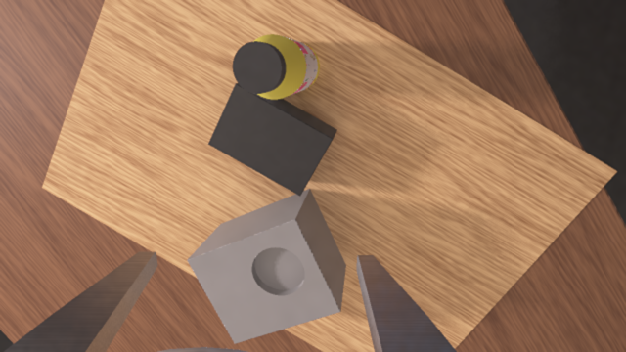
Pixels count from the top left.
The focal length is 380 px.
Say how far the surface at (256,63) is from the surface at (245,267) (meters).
0.18 metres
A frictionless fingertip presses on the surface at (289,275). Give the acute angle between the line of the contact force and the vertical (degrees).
0 degrees
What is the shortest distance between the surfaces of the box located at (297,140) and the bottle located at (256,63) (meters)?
0.01 metres
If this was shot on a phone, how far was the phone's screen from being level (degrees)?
18 degrees
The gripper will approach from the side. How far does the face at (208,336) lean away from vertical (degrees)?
90 degrees
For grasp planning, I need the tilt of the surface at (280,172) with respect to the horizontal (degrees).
0 degrees
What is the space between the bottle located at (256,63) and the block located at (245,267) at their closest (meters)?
0.10 metres
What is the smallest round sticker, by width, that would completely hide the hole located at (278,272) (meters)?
0.05 metres
